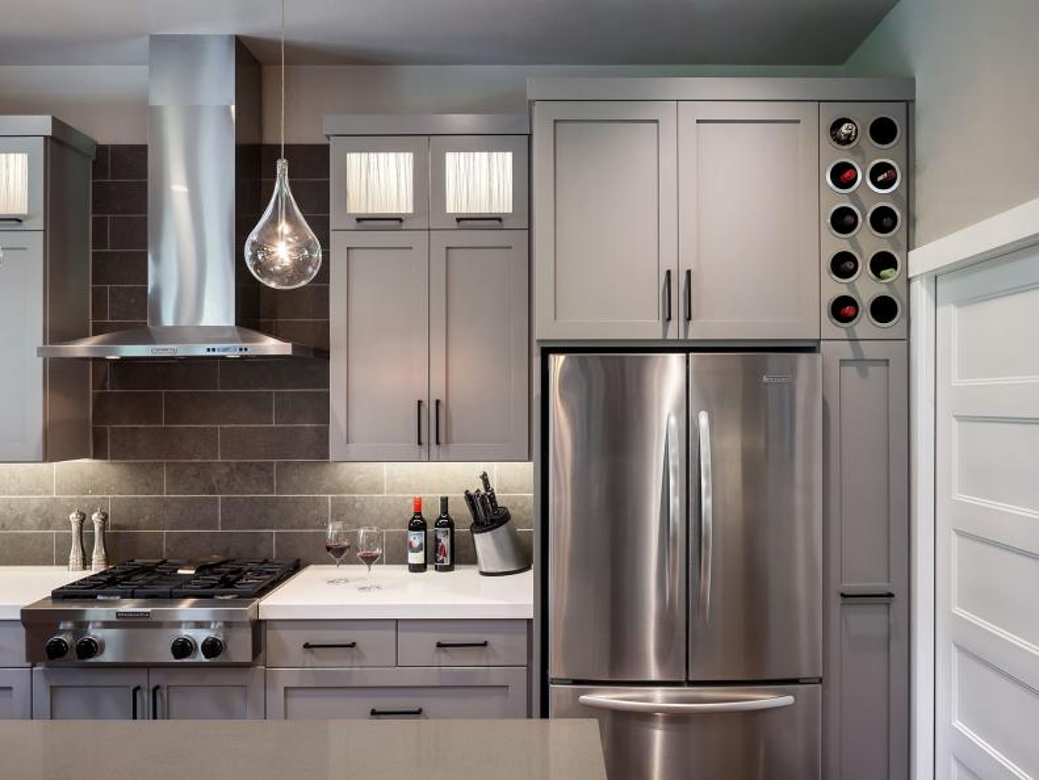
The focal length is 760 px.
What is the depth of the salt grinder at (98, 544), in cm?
296.1
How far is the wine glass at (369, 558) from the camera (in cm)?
272.5
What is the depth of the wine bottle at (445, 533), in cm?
293.2
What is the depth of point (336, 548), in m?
2.760
